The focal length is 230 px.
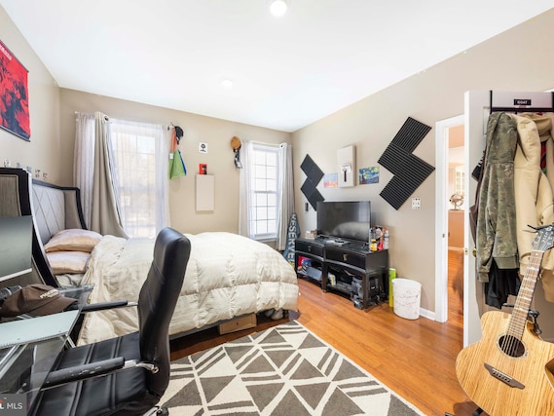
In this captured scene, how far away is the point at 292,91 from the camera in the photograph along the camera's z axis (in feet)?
9.62

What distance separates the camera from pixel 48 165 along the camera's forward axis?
2.46 meters

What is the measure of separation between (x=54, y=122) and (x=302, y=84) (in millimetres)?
2952

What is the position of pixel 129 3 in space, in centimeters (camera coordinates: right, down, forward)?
(-106, -146, 161)

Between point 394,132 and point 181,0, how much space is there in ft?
8.20

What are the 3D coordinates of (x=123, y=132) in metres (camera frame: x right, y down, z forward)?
(-2.14, -1.05, 3.12)

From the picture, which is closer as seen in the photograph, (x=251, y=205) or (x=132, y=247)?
(x=132, y=247)

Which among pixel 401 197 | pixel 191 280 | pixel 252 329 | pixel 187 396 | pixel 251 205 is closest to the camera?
pixel 187 396

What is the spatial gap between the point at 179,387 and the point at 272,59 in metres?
2.85

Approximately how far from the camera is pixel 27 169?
1959mm

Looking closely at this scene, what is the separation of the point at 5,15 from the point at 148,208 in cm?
220

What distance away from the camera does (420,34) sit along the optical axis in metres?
1.97

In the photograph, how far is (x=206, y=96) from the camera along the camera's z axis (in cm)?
305

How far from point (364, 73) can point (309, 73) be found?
613mm

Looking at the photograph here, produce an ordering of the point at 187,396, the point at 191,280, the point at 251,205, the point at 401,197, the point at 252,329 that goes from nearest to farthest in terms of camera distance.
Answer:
the point at 187,396 < the point at 191,280 < the point at 252,329 < the point at 401,197 < the point at 251,205

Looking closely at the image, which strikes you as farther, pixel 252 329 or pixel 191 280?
pixel 252 329

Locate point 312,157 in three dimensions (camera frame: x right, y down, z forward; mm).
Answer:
(620, -902, 4119)

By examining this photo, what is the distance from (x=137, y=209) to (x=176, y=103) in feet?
5.35

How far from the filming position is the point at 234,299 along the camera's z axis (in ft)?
6.63

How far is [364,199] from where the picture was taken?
322 centimetres

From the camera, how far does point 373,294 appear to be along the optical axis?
2.81 metres

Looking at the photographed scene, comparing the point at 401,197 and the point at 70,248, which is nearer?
the point at 70,248

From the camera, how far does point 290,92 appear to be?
9.70 ft
